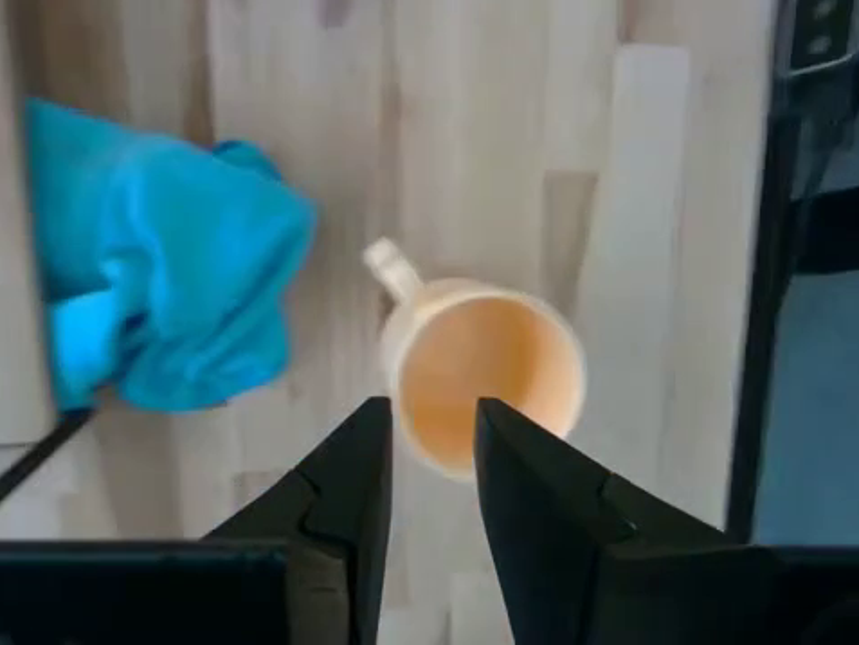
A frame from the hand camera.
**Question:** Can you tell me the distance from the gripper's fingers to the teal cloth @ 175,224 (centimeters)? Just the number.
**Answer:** 20.3

